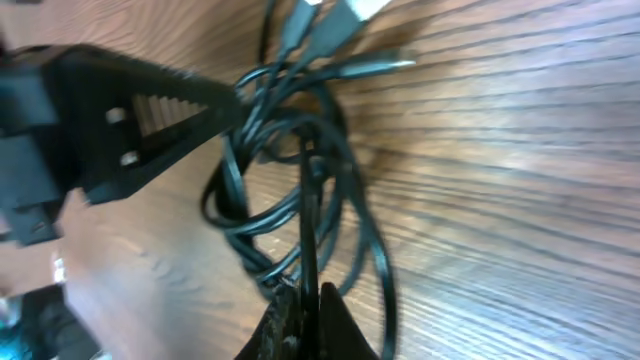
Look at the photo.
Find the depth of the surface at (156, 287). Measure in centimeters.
Roughly 40.7 cm from the viewpoint.
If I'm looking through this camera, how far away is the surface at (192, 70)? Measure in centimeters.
The camera is 28.7 cm from the surface at (192, 70).
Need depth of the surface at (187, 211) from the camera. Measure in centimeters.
That's 32.8 cm.
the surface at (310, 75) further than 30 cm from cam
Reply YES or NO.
NO
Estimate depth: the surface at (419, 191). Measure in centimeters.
Around 16.9 cm.
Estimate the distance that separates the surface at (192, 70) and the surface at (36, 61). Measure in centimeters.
Just about 18.0 cm.
